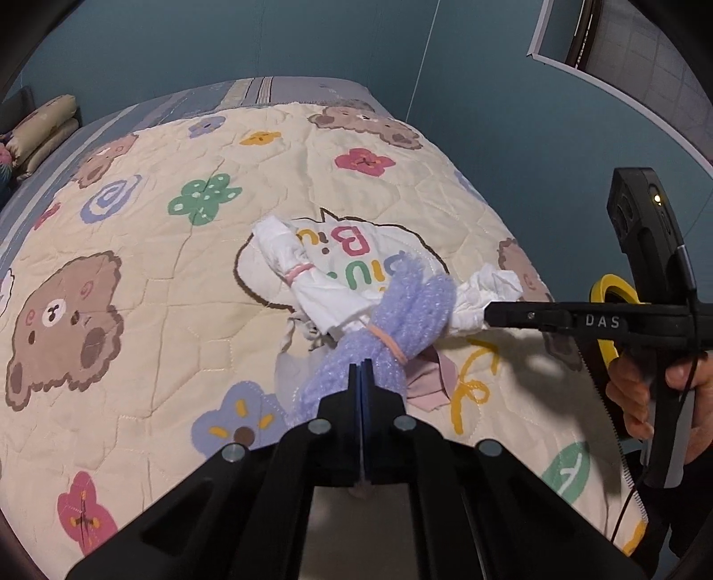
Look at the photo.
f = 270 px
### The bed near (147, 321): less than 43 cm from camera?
Yes.

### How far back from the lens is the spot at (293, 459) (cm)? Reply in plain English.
It's 6.4 cm away.

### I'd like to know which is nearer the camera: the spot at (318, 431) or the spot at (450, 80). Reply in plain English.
The spot at (318, 431) is nearer the lens.

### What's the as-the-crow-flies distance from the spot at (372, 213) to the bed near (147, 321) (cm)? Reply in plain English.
Roughly 25.4 cm.

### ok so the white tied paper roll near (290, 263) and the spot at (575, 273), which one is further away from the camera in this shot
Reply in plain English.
I'd go with the spot at (575, 273).

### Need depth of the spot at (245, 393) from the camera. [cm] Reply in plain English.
17.4 cm or so.

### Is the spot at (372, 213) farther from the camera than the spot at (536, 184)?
No.

